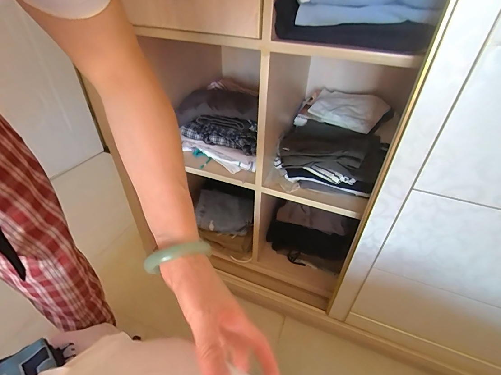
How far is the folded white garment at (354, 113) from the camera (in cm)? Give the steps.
Edges: (307, 98), (386, 114)
Real span ≈ 26.6 cm
Span in pixels = sqrt((386 - 307)^2 + (114 - 98)^2) = 81 px
Focal length ≈ 270 px
Distance = focal length * real span / span in pixels = 270 * 26.6 / 81 = 88.7 cm
